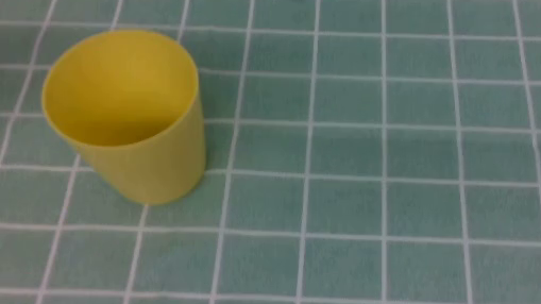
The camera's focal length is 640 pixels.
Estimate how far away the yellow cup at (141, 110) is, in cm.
36.2
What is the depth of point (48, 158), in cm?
40.8
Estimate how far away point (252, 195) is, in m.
0.399
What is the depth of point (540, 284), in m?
0.378
